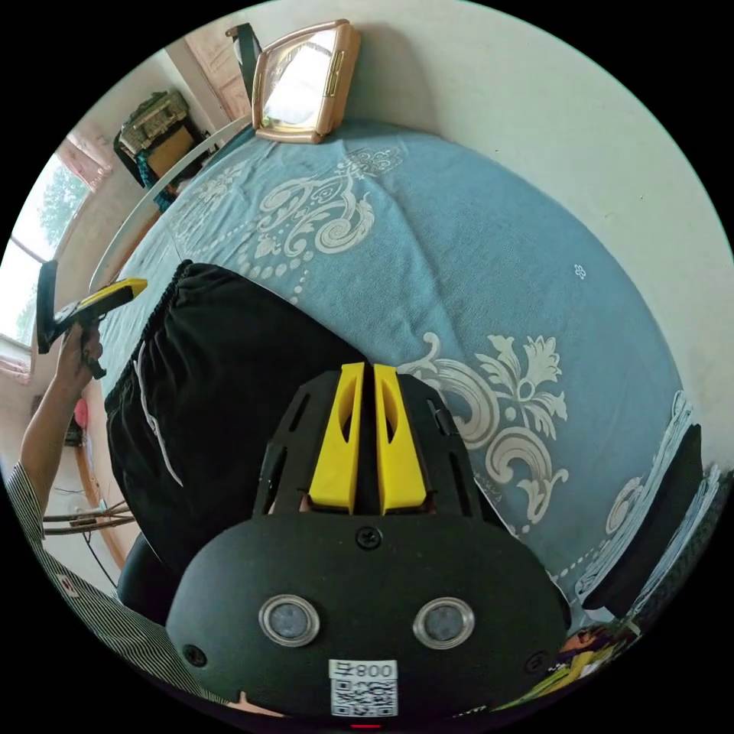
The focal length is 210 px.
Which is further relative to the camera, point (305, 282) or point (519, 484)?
point (305, 282)

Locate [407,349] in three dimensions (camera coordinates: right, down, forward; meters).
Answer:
(0.036, -0.024, 0.206)

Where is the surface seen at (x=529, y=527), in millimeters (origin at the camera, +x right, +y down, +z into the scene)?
(175, 168, 159)

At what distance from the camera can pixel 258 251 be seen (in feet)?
0.84

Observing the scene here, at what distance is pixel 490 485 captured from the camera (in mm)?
177

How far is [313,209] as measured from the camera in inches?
9.92

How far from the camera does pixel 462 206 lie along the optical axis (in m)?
0.22

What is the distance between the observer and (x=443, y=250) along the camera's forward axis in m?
0.21

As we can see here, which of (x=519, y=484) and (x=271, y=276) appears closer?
(x=519, y=484)

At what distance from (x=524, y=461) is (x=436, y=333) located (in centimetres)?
16.0

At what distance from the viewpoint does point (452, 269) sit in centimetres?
20.9

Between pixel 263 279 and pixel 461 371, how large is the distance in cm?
26.3

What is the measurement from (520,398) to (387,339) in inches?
5.81

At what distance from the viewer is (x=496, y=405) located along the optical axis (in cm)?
18.6

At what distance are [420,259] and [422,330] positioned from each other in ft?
0.28

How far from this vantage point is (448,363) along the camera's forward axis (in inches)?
7.80

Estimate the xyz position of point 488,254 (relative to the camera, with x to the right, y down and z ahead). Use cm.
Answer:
(13.7, -14.0, 20.5)

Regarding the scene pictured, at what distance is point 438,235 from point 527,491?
30.2 cm

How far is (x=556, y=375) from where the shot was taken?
0.584 ft

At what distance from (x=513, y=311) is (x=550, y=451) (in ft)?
0.51
